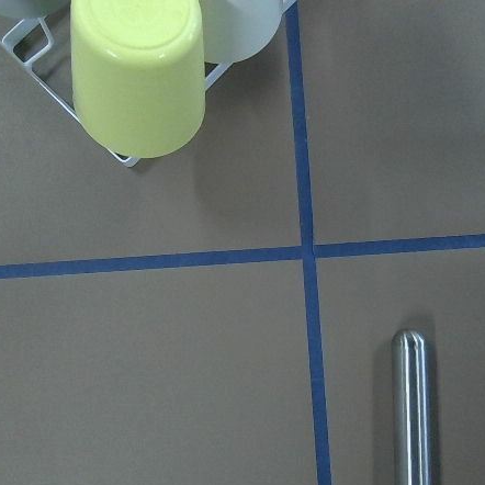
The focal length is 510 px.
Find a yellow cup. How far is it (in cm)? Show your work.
Location: (138, 70)
Edge pixels: (72, 79), (203, 79)
Apparent size = 203 - 72 = 131 px
Physical size: about 6.4 cm
Distance = focal length * physical size / apparent size = 510 * 6.4 / 131 = 24.9 cm
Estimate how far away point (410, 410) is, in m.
0.357
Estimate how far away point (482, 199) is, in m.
0.378
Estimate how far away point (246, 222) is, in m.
0.377
